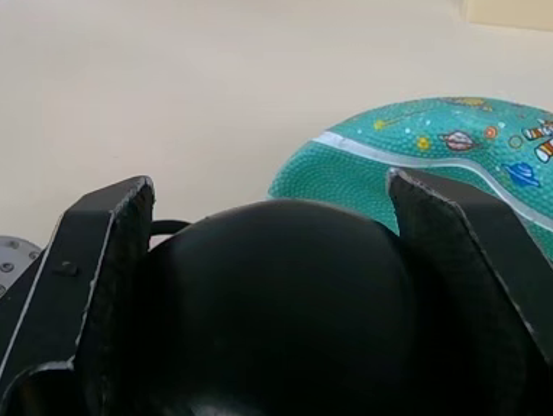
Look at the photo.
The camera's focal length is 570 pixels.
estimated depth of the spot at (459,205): 0.075 m
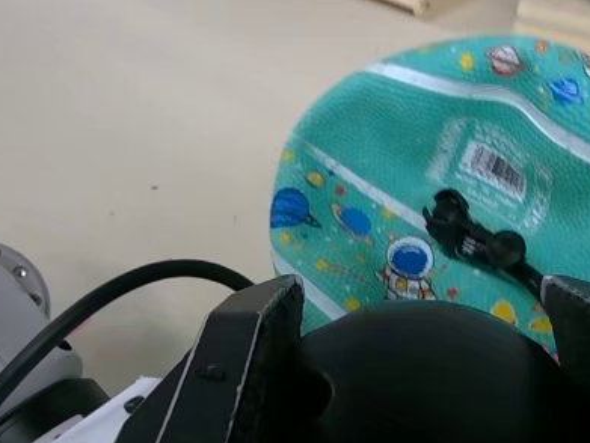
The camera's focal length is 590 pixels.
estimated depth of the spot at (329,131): 0.249 m
